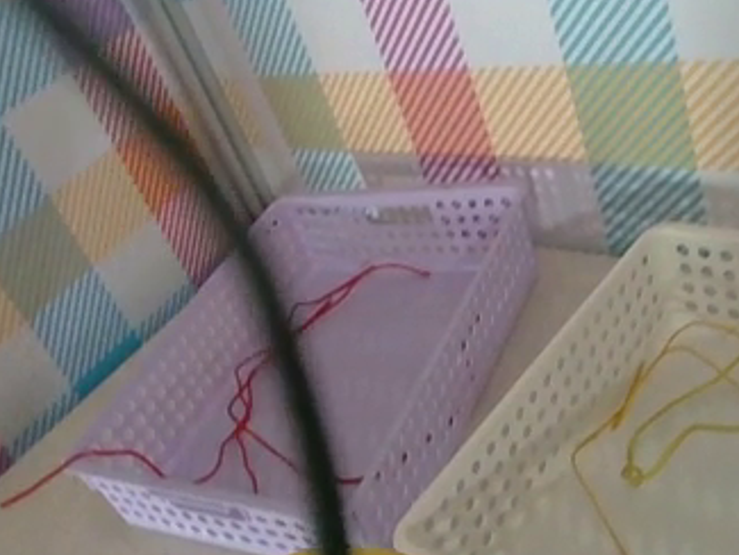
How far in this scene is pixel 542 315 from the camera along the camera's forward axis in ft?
2.33

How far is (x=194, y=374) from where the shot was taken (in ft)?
2.43

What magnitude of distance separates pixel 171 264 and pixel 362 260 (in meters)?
0.24

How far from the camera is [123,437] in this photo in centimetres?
67.7

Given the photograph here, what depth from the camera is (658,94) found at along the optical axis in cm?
63.4

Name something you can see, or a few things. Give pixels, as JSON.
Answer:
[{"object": "black cable", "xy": [299, 394]}]

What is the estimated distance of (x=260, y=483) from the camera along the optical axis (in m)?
0.66

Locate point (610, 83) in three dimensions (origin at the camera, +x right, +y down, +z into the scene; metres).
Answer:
(0.174, -0.141, 0.652)

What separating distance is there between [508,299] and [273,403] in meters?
0.21

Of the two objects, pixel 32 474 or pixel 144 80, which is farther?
pixel 144 80

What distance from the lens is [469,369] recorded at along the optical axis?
0.63 meters

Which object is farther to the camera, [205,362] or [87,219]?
[87,219]

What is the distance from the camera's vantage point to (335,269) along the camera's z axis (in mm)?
853

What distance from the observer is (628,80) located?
2.105ft

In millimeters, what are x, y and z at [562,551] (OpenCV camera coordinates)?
(112, 160, 529)

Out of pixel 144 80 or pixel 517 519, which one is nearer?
pixel 517 519

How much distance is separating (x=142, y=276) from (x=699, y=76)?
58.8cm

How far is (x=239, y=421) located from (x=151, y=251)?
0.29 m
